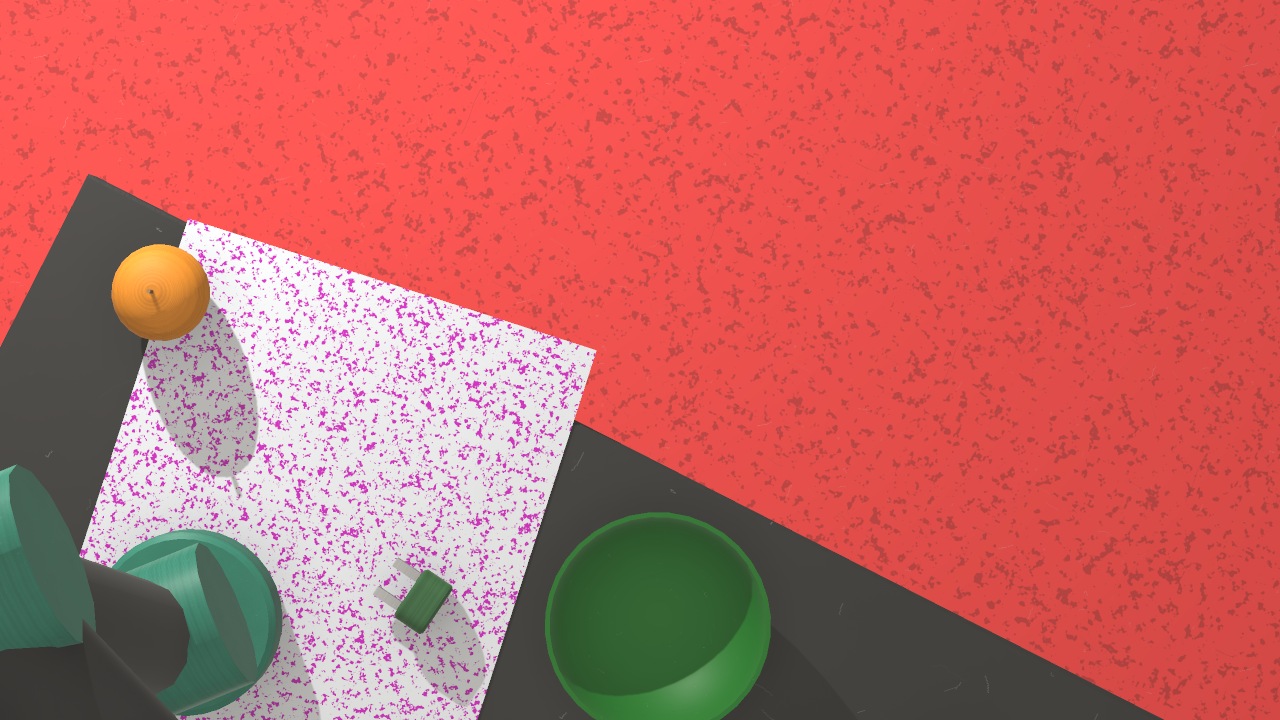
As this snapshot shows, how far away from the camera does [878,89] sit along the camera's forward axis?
221.2 cm

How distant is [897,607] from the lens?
1.528 m

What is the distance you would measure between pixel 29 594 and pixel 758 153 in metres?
1.267

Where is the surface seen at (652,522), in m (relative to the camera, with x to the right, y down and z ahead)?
(0.008, 0.103, 1.493)

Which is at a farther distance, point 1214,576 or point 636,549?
point 1214,576

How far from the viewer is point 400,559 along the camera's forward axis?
1.513 meters

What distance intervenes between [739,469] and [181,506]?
789 mm

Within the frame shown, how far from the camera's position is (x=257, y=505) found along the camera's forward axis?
1.526 m

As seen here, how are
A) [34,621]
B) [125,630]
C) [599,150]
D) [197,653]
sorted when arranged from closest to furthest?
1. [34,621]
2. [125,630]
3. [197,653]
4. [599,150]

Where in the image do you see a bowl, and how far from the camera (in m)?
(657, 621), 1.523 m

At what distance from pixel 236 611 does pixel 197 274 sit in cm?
21.7

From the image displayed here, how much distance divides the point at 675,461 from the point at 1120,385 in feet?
1.386

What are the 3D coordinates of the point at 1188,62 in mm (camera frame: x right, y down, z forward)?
(513, -278, 2212)

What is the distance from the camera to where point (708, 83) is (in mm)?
2212

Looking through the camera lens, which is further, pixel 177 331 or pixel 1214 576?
pixel 1214 576

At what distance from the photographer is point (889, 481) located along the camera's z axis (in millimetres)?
2212

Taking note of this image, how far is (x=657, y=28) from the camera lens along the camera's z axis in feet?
7.257

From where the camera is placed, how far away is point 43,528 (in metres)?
1.084
